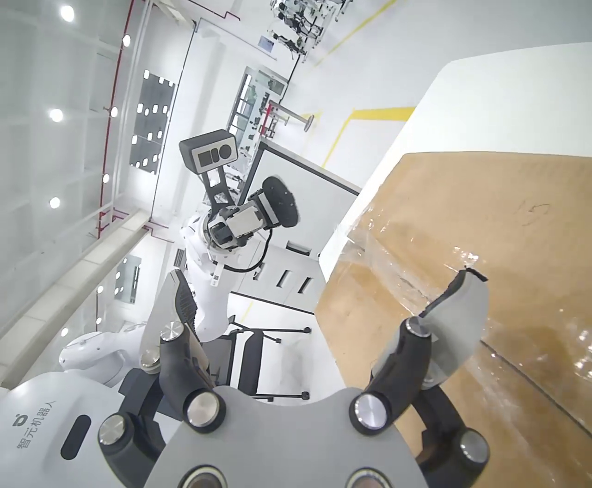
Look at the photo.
far object the spot at (x=177, y=101) vs the box at (x=485, y=198) = spot at (x=177, y=101)
distance from camera to the spot at (x=180, y=182) (metres) = 5.09
range to the spot at (x=170, y=395) (metres) = 0.07
the spot at (x=115, y=19) distance from viewpoint (metres) = 3.40
the spot at (x=175, y=379) range from camera (metres) = 0.07
the spot at (x=245, y=48) observed depth (metres) = 4.23
the spot at (x=527, y=147) camera range (metres) = 0.29
3D dist the box at (x=485, y=198) to the spot at (x=245, y=48) (metres) = 5.70
